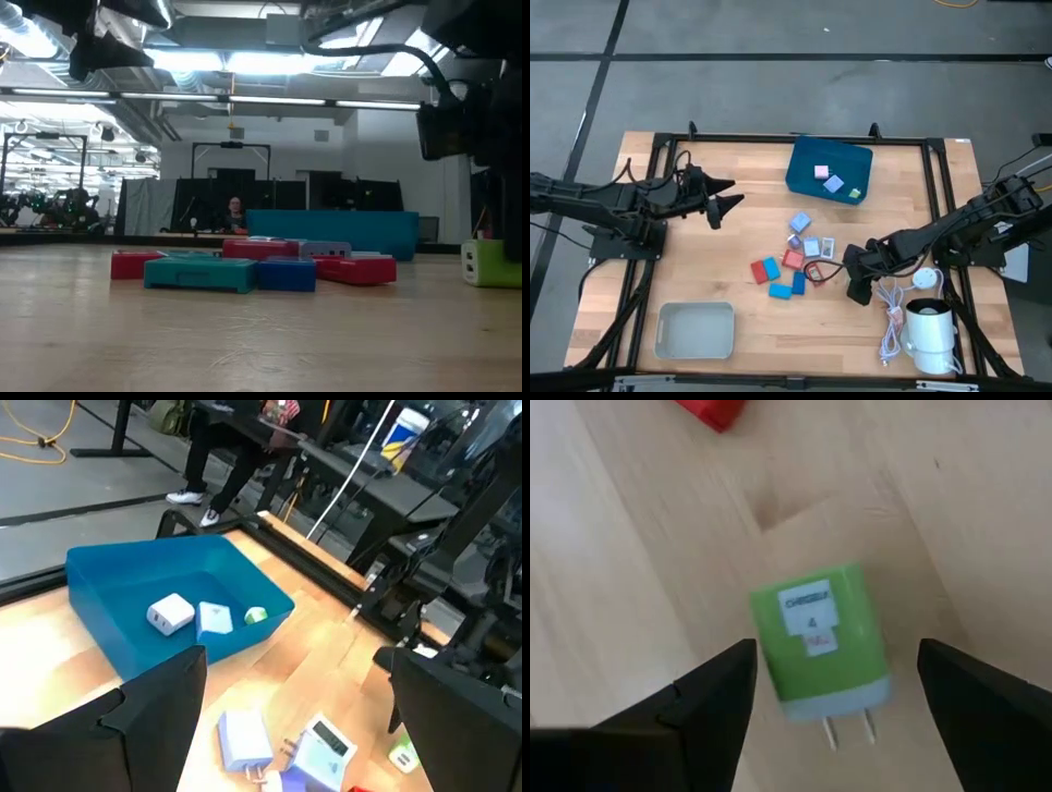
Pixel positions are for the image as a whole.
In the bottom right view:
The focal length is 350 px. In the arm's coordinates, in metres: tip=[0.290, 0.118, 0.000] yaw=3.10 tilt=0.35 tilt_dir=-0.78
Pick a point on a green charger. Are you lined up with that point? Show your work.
Green charger: pixel (819, 641)
Where the gripper would land: (844, 652)
Error right in the picture ≈ -0.004 m
Error up in the picture ≈ 0.007 m
Picture right, in the arm's axes = (cos(yaw), sin(yaw)) = (cos(3.10), sin(3.10)) = (-0.999, 0.042)
Picture up, in the arm's axes = (-sin(yaw), cos(yaw)) = (-0.042, -0.999)
Move = error right × picture right + error up × picture up = -0.004 × (-0.999, 0.042) + 0.007 × (-0.042, -0.999) = (0.004, -0.007) m
Goal = tip + move = (0.290, 0.118) + (0.004, -0.007) = (0.294, 0.111) m
Length of the move = √(0.004² + (-0.007)²) = 0.008 m
Lined up (within 0.02 m)? 0.008 < 0.02, so yes
